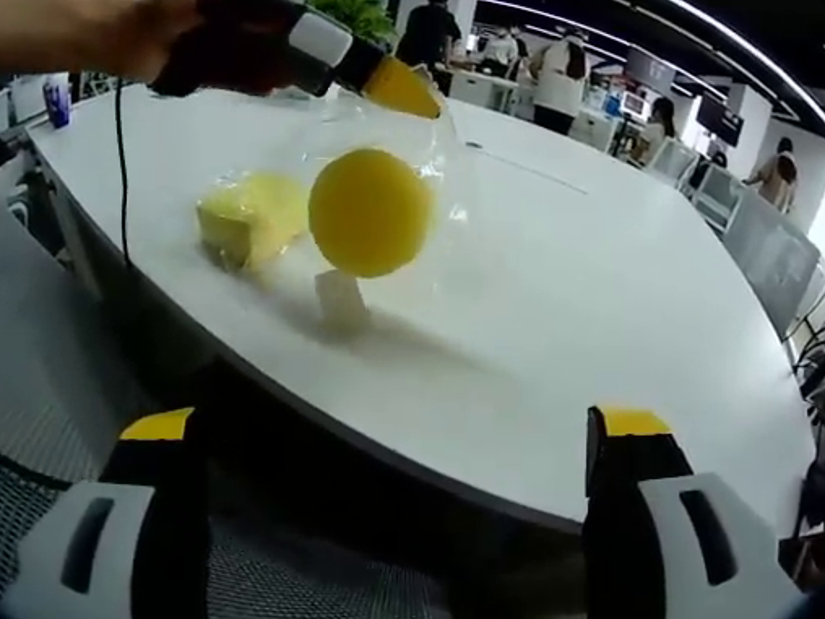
**Question:** Looking at the picture, what's the actual width of the yellow ball at (371, 212)? Measure in inches.
**Answer:** 3.1 inches

**Question:** How far does the camera sit from the white table at (604, 319)? Measure in inches.
**Answer:** 11.0 inches

**Question:** how far away is the yellow ball at (371, 212) from the camera in this shot
Measure in inches.
**Answer:** 8.0 inches

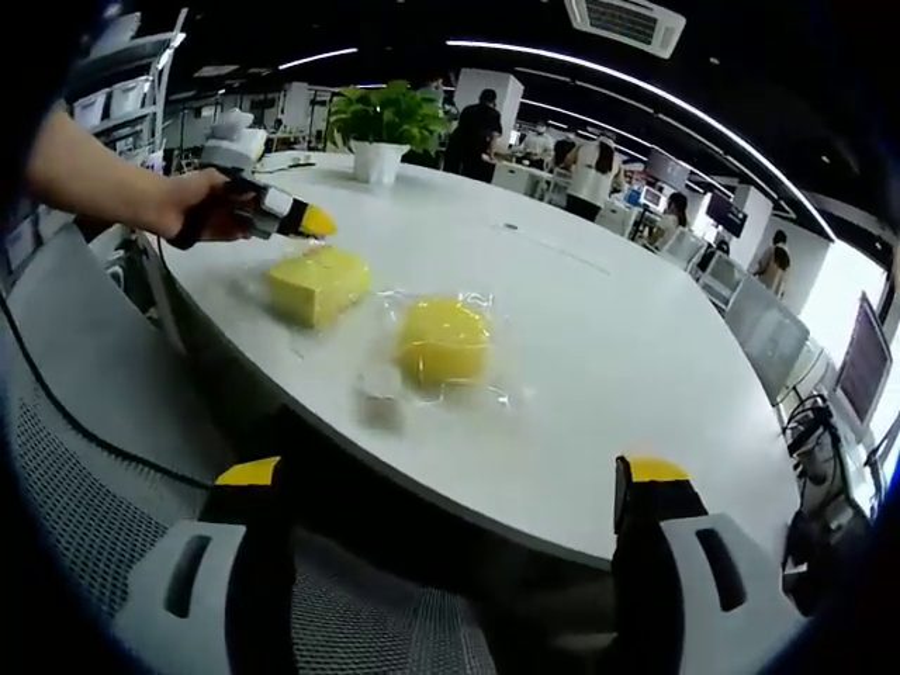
**Question:** Looking at the picture, what's the actual width of the rounder block at (445, 342)? Measure in inches.
**Answer:** 2.8 inches

**Question:** How far does the camera sit from the rounder block at (445, 342)? Measure in inches.
**Answer:** 8.7 inches

**Question:** how far away is the white table at (619, 352) from the camera in this shot
Measure in inches.
**Answer:** 13.1 inches

